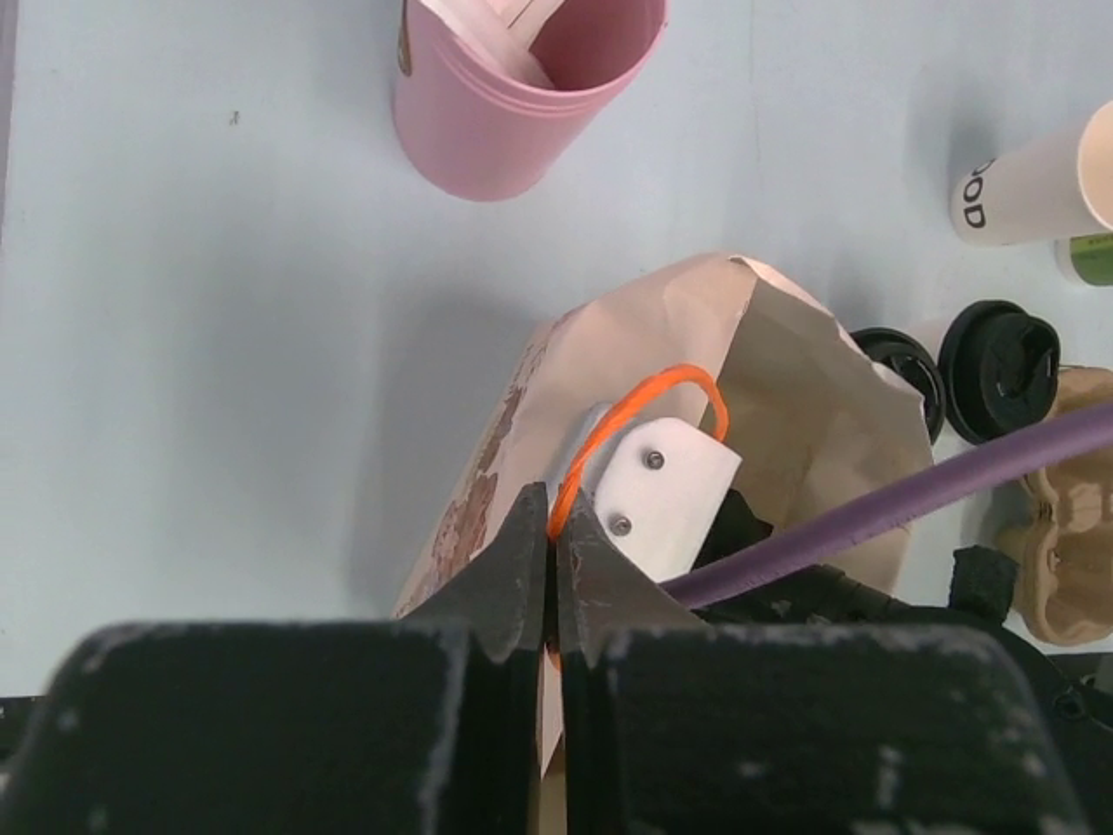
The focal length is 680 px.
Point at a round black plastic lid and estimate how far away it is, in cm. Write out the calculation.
Position in the image: (894, 348)
Endpoints: (877, 328), (943, 415)
Span in pixels = √((943 − 877)² + (415 − 328)²) = 109 px
Physical span ≈ 6.3 cm
Depth = focal length × physical span ÷ span in pixels = 680 × 6.3 ÷ 109 = 39.3 cm
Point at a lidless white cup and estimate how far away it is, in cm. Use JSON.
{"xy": [1049, 190], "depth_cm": 44.7}
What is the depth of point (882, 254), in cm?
51.4
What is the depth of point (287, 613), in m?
0.39
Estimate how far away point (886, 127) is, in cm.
51.2
